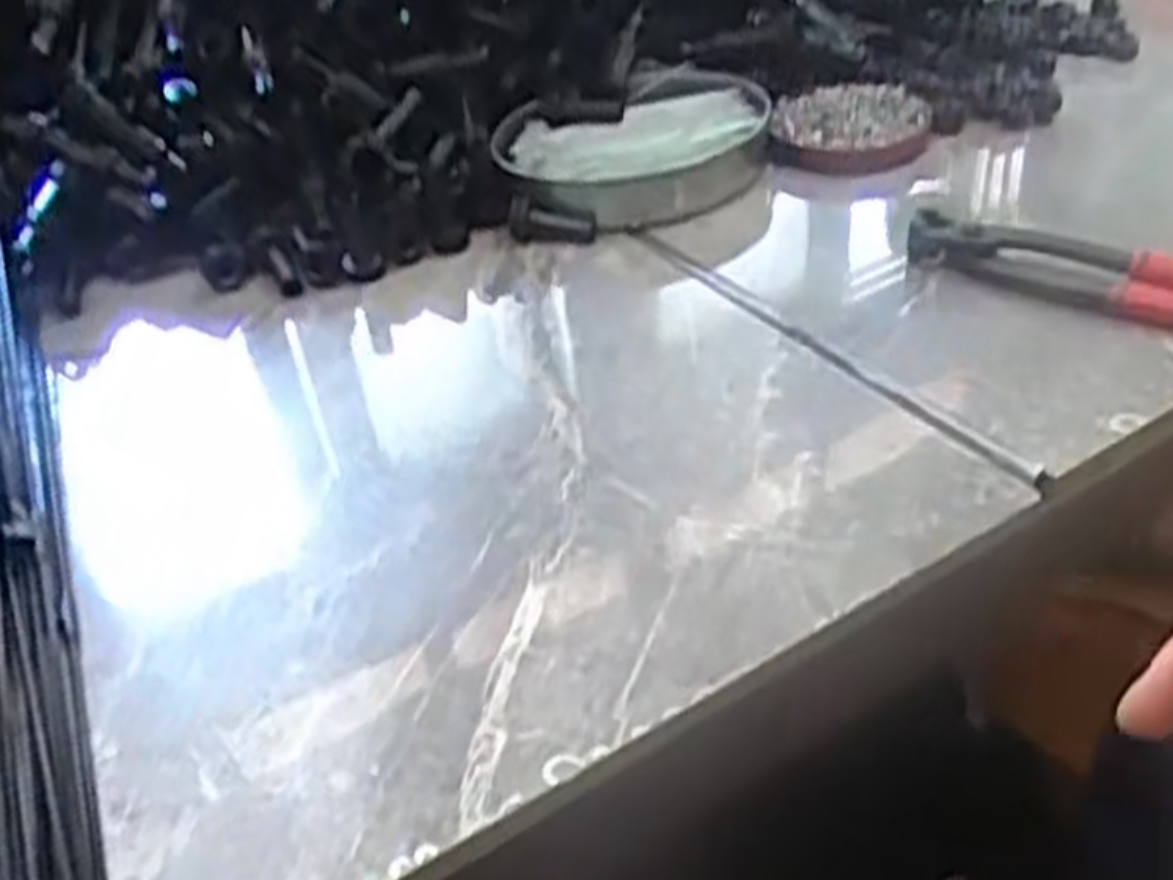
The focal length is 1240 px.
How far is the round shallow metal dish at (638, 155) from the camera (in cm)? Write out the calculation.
Opposite edges: (499, 170), (770, 99)
Physical span: about 13.9 cm
Span in the image = sqrt((770 - 499)^2 + (170 - 99)^2) = 280 px
Distance from the camera = focal length * physical span / span in the image = 1240 * 13.9 / 280 = 61.6 cm
